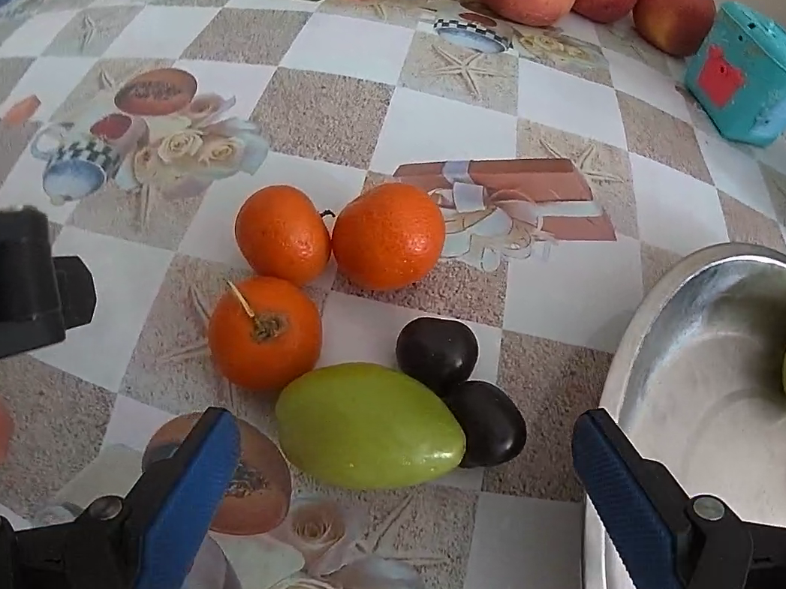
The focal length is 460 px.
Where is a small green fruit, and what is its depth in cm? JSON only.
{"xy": [356, 424], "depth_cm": 11.5}
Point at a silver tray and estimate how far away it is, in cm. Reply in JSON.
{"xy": [694, 390], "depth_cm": 16.5}
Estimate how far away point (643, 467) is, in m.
0.08
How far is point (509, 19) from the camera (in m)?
0.28
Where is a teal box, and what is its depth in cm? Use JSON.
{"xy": [752, 79], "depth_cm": 21.5}
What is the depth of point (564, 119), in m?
0.23
